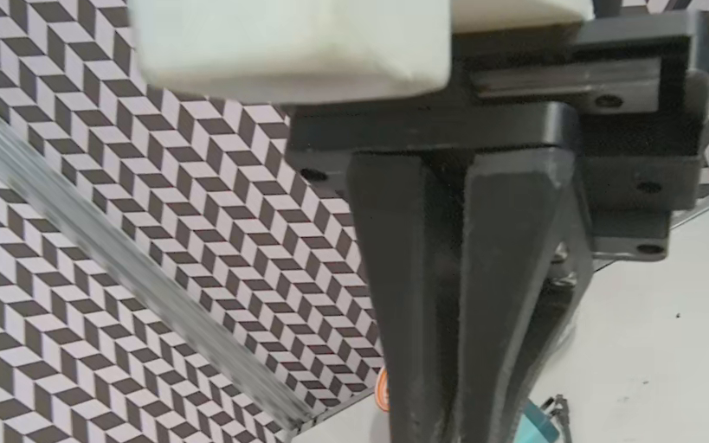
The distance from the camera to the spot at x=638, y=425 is forty-two centimetres.
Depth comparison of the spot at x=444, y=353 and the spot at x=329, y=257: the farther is the spot at x=329, y=257.
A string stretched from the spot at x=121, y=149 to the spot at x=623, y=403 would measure fifty-six centimetres.
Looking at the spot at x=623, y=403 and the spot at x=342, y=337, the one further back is the spot at x=342, y=337.
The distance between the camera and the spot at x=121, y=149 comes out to sixty-seven centimetres.
